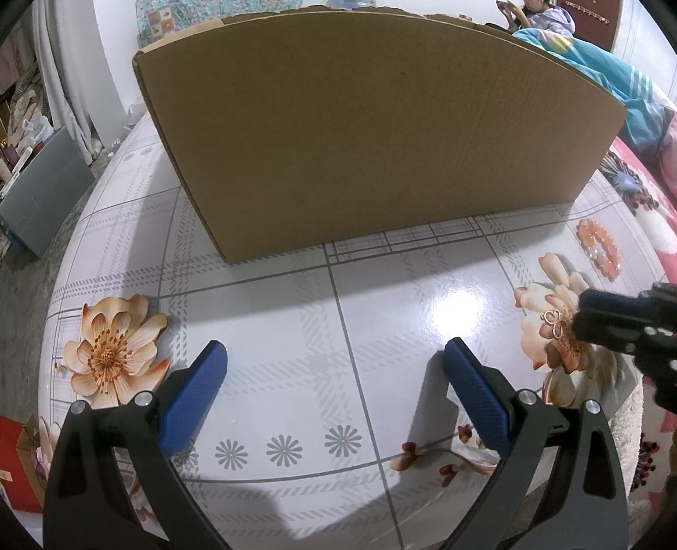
Now determine: the spot at (146, 270) or the spot at (281, 139), which is farther from the camera? Use a full sentence.
Checking the spot at (146, 270) against the spot at (281, 139), the farther from the camera turns out to be the spot at (146, 270).
Work out how far the spot at (319, 331) is from the camera's viewpoint. In inches, please. Use a full sentence.
In this image, the depth of the spot at (319, 331) is roughly 4.8 inches.
Compute the depth of the spot at (430, 348) in camera coordinates. In inches, please. Use a full sentence.
The distance between the lens and the spot at (430, 348) is 4.6 inches.
From this vantage point, how far off is the spot at (356, 293) (inches)? Use a full sentence.
From the viewpoint of this photo, the spot at (356, 293) is 5.2 inches away.
Which is closest to the camera between the spot at (385, 197) and the spot at (257, 114)? Use a full sentence.
Looking at the spot at (385, 197) and the spot at (257, 114), what sits nearer the lens is the spot at (257, 114).
Now find how far the spot at (281, 139) is from the spot at (430, 348). In inches, please. Use a full sentence.
The 3D distance between the spot at (430, 348) and the spot at (281, 139) comes to 4.2 inches.
